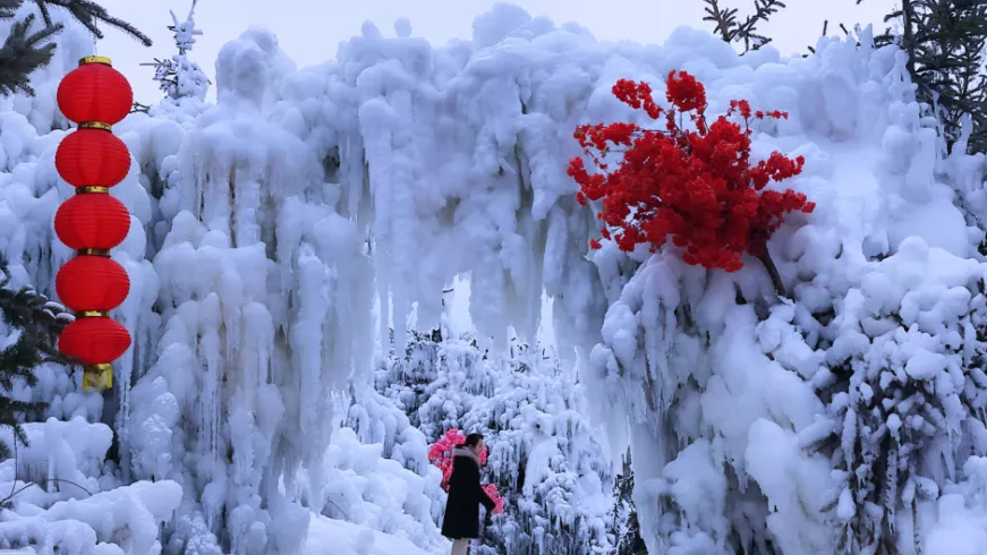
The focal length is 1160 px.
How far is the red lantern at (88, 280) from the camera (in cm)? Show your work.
Edges: (55, 284), (130, 284)
True size ≈ 31.6 cm
Size in the image = 130 - 55 = 75 px
Depth = focal length × true size / size in the image = 1160 × 31.6 / 75 = 488.7 cm
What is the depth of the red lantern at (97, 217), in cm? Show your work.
Edges: (54, 220), (130, 220)
True size ≈ 32.4 cm
Size in the image = 130 - 54 = 76 px
Depth = focal length × true size / size in the image = 1160 × 32.4 / 76 = 494.5 cm
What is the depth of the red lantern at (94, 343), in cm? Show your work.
Edges: (58, 340), (130, 340)
True size ≈ 30.0 cm
Size in the image = 130 - 58 = 72 px
Depth = focal length × true size / size in the image = 1160 × 30.0 / 72 = 483.3 cm
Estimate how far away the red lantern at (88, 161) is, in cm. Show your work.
Edges: (54, 157), (130, 157)
True size ≈ 32.5 cm
Size in the image = 130 - 54 = 76 px
Depth = focal length × true size / size in the image = 1160 × 32.5 / 76 = 496.1 cm
